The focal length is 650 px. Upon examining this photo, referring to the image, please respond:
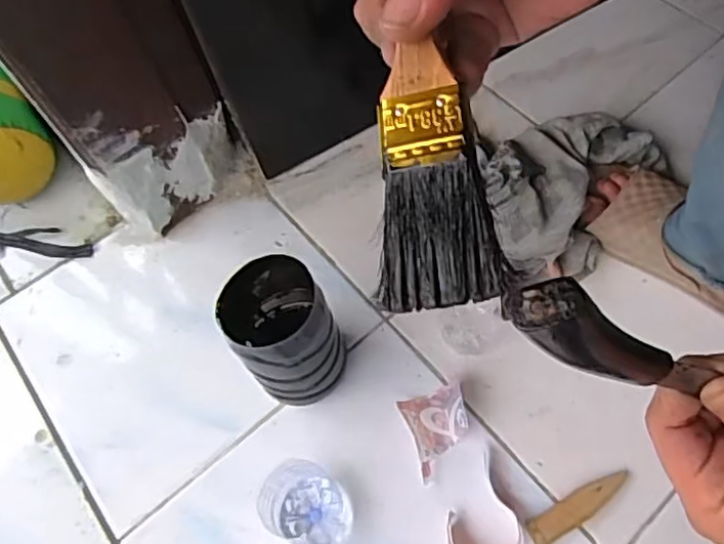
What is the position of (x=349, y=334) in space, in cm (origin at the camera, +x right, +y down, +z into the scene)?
(-0.8, 5.9, 68.5)

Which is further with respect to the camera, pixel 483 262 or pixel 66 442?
pixel 66 442

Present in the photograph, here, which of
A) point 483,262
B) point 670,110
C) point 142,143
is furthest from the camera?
point 670,110

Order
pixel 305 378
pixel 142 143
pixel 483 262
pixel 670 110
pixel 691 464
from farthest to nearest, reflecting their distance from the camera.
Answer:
pixel 670 110 → pixel 142 143 → pixel 305 378 → pixel 691 464 → pixel 483 262

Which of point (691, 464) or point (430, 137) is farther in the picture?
point (691, 464)

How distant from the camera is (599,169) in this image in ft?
2.273

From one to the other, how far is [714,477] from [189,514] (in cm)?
50.0

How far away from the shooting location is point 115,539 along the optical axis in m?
0.647

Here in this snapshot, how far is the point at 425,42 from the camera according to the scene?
216mm

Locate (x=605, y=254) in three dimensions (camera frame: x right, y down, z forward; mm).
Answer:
(265, -21, 677)

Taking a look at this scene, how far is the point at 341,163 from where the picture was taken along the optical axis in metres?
0.786

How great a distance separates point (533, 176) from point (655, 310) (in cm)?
18.4

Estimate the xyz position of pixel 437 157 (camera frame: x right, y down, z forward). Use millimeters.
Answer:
(25, -38, 207)

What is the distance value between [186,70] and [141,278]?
0.232 m

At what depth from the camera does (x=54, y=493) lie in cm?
70.4

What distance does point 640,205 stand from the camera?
0.635 m

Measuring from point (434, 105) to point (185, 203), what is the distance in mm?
605

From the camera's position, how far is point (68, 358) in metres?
0.724

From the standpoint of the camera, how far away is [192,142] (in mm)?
721

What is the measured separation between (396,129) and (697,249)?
46.3 centimetres

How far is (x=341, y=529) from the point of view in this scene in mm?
600

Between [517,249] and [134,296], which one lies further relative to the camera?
[134,296]

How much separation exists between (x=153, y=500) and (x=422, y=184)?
0.534 metres
